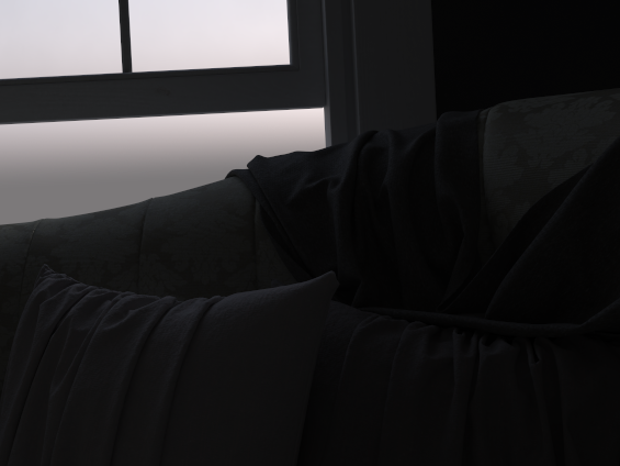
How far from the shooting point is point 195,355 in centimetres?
132

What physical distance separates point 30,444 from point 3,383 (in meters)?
0.18

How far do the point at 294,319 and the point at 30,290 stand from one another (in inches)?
22.3

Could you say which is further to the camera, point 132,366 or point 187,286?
point 187,286

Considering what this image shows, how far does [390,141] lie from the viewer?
1715 mm

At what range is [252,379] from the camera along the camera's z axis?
1.30 m

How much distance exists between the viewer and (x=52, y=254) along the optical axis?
1.71m

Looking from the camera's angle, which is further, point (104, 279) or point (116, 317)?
point (104, 279)

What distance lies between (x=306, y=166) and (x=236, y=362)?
0.53 meters

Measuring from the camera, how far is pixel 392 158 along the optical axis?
1659mm

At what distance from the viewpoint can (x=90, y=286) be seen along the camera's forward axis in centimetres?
152

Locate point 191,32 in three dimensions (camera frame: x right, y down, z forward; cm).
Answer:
(-28, -48, 229)

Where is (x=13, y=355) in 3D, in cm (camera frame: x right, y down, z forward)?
(-46, 19, 149)

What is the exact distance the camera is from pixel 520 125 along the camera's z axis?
1604 millimetres

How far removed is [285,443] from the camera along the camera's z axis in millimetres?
1319

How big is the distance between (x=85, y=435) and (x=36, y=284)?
1.12 ft

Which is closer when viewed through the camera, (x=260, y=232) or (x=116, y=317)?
(x=116, y=317)

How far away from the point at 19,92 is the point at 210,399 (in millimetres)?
1212

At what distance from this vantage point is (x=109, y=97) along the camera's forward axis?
2.25 meters

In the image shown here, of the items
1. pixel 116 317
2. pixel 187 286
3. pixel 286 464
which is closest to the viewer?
pixel 286 464

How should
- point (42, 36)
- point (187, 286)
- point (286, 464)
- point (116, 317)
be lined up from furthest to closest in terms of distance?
point (42, 36) → point (187, 286) → point (116, 317) → point (286, 464)

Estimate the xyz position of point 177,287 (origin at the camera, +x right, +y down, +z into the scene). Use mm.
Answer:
(-227, 93, 1651)

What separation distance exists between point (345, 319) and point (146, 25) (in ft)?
3.66
